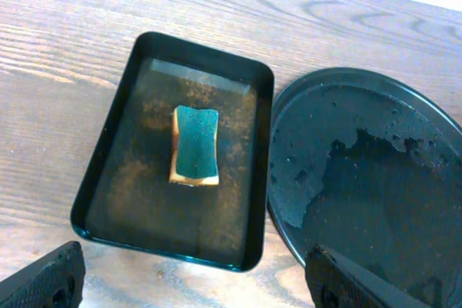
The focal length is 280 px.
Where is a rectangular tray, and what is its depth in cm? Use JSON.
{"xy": [198, 225], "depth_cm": 31.1}
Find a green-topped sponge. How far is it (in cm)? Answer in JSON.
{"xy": [194, 171], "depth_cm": 30.9}
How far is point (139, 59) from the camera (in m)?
0.373
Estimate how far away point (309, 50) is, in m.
0.469
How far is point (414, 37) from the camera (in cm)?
54.4
